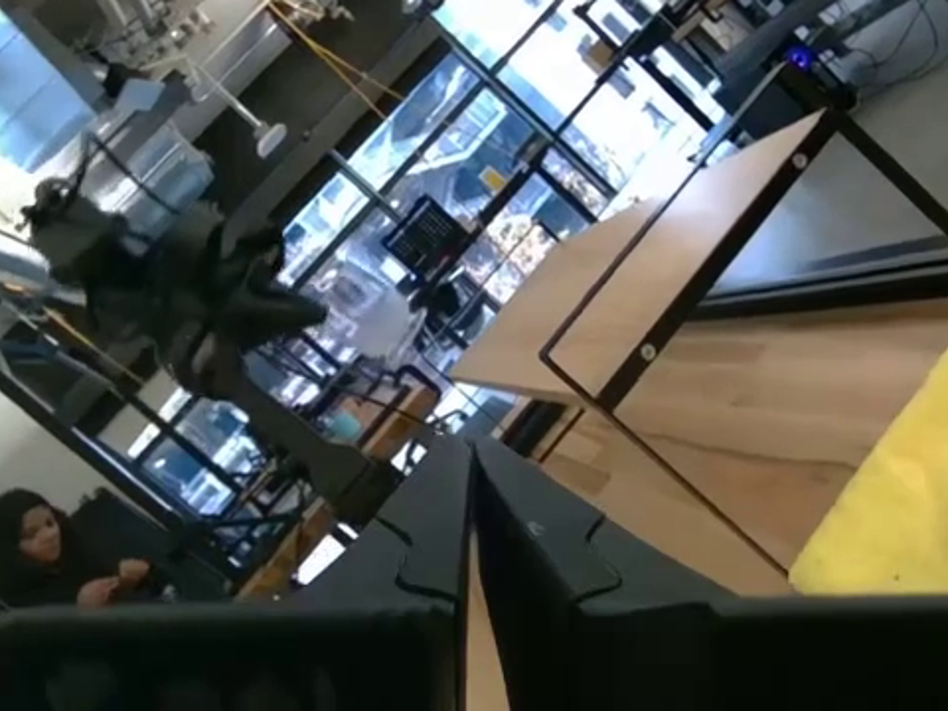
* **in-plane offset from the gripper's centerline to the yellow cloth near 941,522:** 8 inches to the right and 4 inches down
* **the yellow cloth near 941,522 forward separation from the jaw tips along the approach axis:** 5 inches
